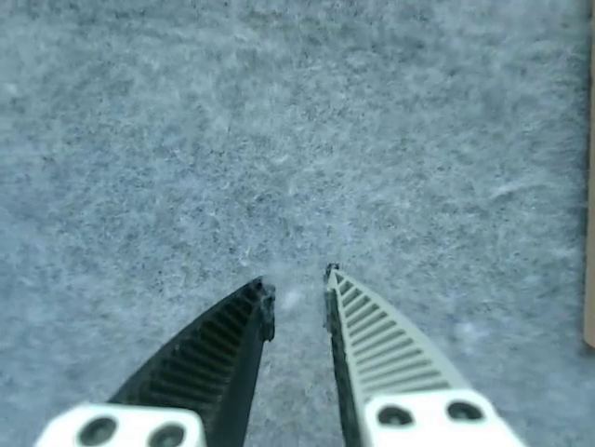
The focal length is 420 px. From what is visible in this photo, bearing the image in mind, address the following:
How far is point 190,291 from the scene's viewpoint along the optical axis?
0.507 ft

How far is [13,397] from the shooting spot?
16.4 cm

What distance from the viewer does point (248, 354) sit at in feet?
0.35

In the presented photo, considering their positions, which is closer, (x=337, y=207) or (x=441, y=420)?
(x=441, y=420)

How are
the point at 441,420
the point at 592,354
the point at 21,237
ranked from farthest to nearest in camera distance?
the point at 21,237
the point at 592,354
the point at 441,420

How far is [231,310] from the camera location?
0.11 m

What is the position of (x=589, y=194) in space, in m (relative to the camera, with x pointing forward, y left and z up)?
(0.137, -0.095, 0.010)

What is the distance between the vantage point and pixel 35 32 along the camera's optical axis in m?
0.16

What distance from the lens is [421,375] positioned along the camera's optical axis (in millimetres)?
85

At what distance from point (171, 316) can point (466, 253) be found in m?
0.11

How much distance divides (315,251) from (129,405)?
0.272 ft

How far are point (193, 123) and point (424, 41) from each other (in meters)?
0.08

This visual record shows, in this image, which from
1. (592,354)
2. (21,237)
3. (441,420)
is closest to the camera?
(441,420)

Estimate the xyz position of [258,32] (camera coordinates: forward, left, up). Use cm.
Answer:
(14.8, 1.4, 6.7)

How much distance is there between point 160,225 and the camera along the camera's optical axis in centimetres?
15.5

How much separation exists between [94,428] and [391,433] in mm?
51

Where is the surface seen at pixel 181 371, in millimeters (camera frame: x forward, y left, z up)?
(90, 25, -31)

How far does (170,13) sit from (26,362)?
0.14 metres

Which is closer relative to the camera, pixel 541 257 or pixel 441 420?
pixel 441 420

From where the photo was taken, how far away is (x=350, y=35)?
144mm

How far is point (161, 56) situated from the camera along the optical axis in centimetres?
15.2

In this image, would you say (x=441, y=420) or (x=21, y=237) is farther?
(x=21, y=237)

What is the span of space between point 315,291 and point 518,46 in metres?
0.11
